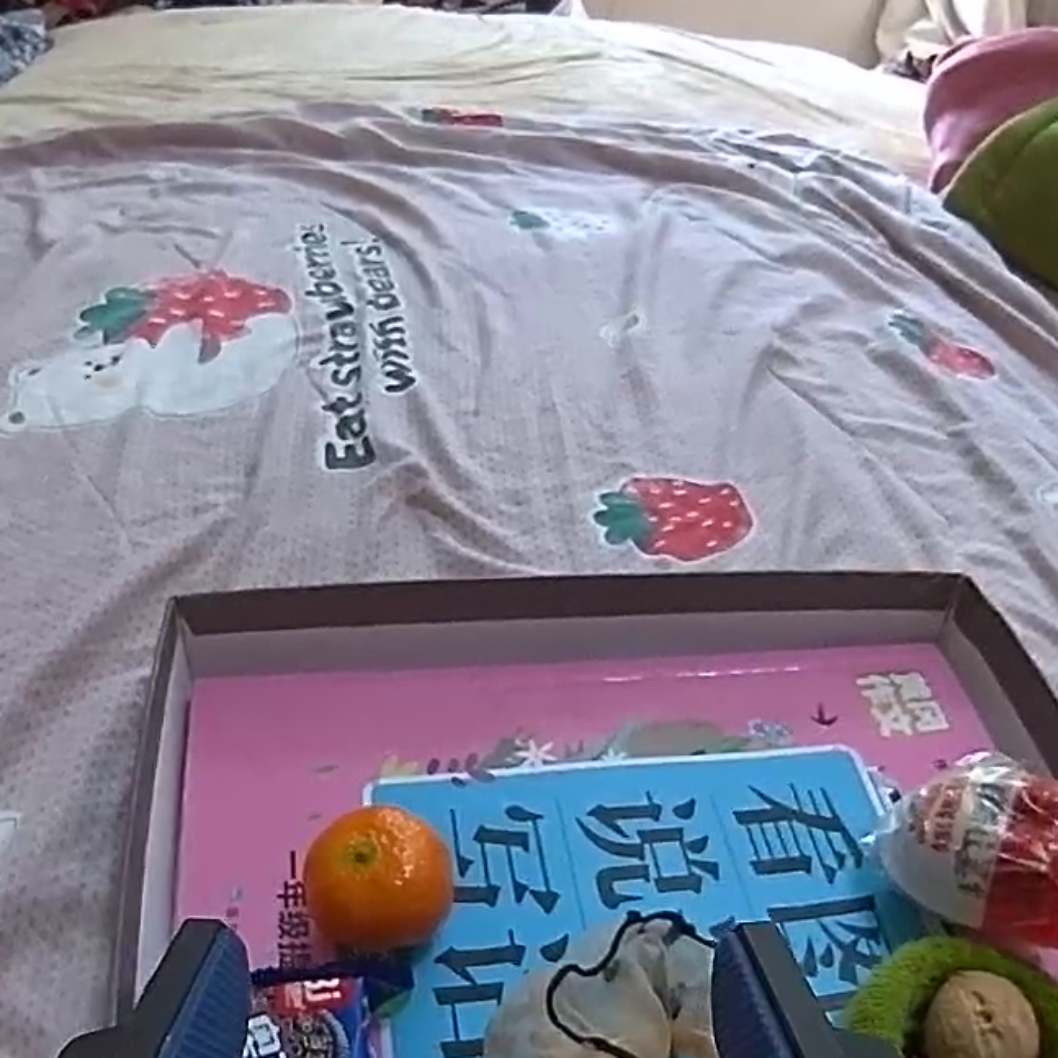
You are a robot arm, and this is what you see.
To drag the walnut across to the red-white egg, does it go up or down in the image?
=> Up.
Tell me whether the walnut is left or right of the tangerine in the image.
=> Right.
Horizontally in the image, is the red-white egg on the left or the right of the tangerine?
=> Right.
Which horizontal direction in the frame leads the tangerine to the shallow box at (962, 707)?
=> Right.
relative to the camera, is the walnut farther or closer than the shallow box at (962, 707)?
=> Closer.
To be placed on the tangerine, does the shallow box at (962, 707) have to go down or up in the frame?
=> Down.
